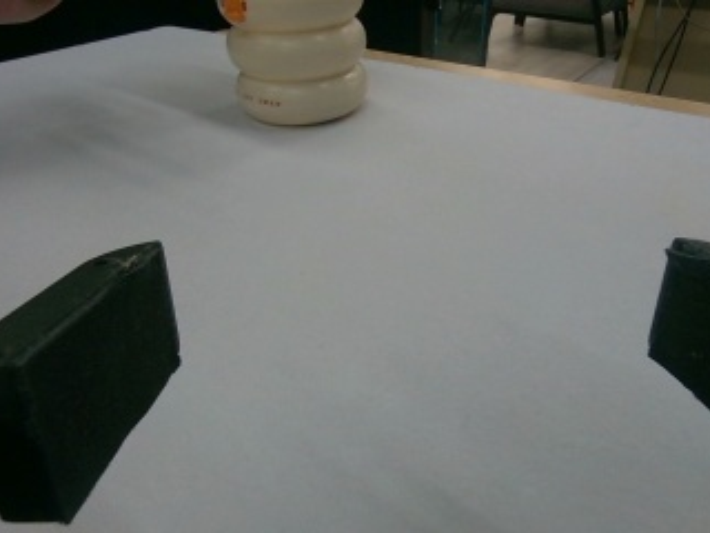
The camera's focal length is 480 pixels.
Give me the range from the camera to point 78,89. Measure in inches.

18.3 in from the camera.

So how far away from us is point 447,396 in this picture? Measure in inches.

It's roughly 6.5 in from the lens.

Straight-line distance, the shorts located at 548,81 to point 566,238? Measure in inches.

I'd need a view that shows the shorts, and this one doesn't.

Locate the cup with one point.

298,67

